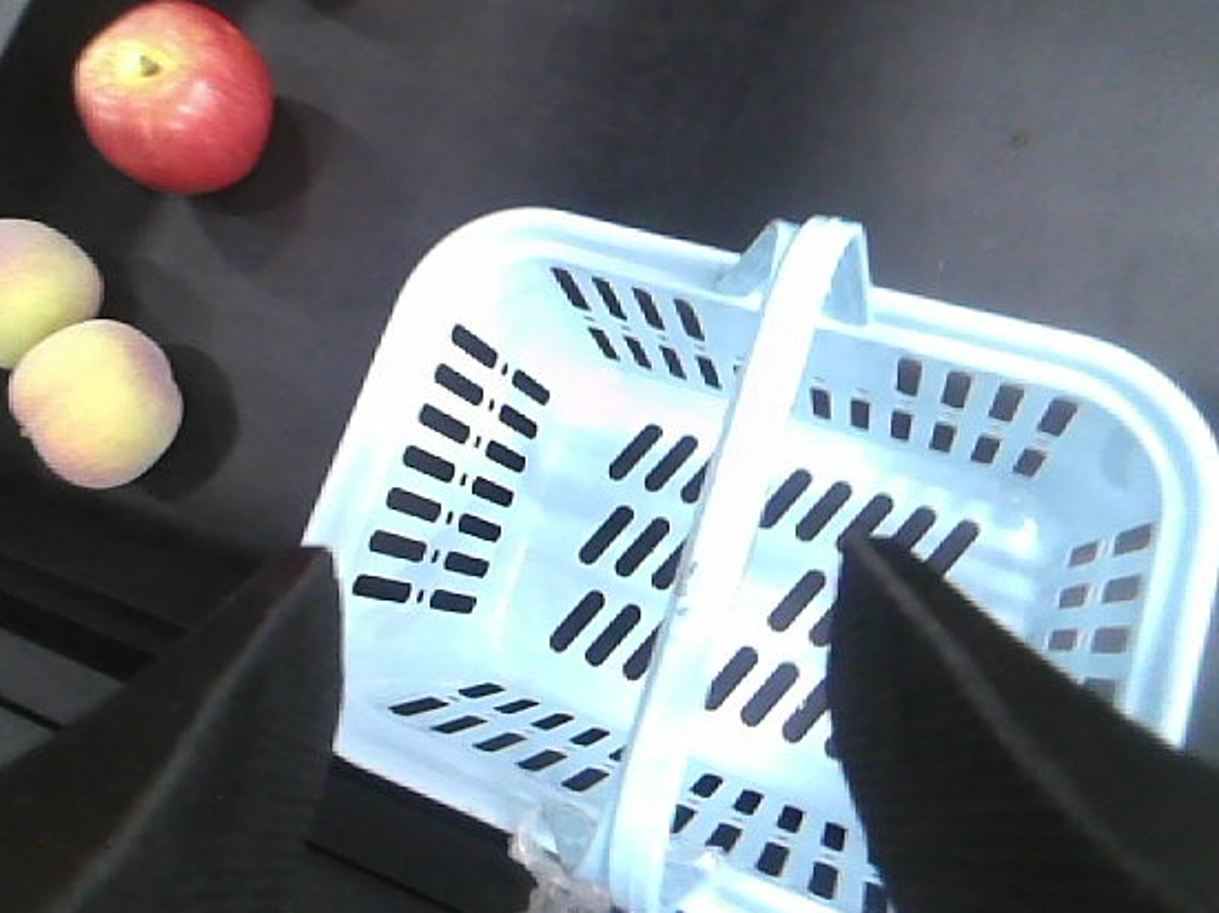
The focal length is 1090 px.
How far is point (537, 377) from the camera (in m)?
0.485
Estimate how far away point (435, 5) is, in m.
0.615
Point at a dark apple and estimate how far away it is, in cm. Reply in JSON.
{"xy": [176, 98], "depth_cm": 54.5}
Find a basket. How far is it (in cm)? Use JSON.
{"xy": [619, 437], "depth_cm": 51.0}
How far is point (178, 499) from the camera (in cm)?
56.6
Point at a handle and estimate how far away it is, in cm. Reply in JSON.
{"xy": [821, 267], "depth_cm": 26.0}
